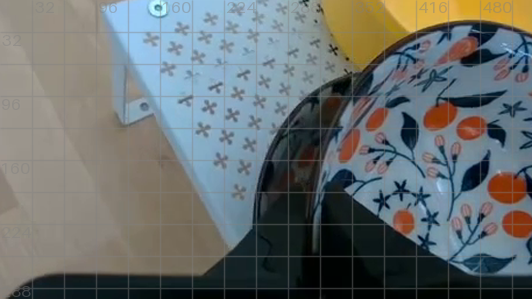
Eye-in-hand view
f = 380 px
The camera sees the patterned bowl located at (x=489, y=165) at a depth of 142 mm.
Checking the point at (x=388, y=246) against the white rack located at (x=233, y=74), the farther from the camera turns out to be the white rack located at (x=233, y=74).
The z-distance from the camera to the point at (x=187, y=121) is 167 mm.
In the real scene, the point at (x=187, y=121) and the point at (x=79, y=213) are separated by 150 mm, point to point.
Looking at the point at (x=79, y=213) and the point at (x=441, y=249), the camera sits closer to the point at (x=441, y=249).
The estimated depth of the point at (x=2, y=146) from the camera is 259 mm.
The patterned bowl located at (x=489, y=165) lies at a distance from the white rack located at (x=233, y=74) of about 116 mm.
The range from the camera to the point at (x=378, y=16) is 162 mm.
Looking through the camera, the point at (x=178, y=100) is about 168 mm away.
